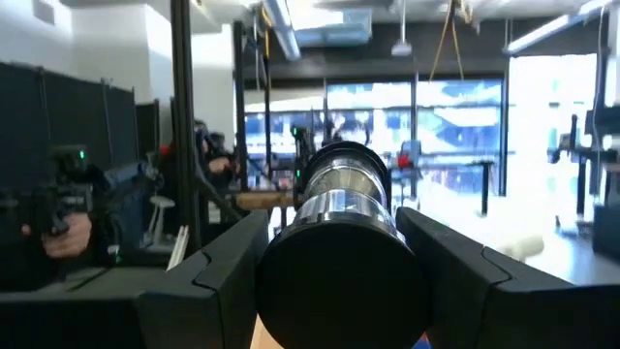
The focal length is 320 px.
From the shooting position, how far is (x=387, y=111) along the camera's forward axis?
4182 millimetres

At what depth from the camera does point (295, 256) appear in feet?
0.267

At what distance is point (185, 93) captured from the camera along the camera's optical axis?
2.468 feet

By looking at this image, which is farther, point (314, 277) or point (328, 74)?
point (328, 74)

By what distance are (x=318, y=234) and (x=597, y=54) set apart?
17.623 feet

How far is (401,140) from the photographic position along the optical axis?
4.192m

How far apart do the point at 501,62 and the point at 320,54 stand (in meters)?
2.334

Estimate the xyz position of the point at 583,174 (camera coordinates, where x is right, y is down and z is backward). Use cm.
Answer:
(296.8, 2.7, -336.4)

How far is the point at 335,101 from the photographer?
4220 millimetres

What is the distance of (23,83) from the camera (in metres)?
2.407

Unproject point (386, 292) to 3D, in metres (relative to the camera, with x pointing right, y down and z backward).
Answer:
(0.020, 0.031, -0.081)

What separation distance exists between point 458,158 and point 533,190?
3.417ft

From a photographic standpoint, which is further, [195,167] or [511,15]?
[511,15]

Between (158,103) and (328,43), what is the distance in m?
2.260

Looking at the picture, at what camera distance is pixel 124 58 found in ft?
11.732

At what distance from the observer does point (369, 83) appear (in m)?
4.174

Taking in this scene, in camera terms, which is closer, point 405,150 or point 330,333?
point 330,333

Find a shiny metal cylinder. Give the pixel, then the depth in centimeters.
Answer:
(341, 184), 12.4 centimeters
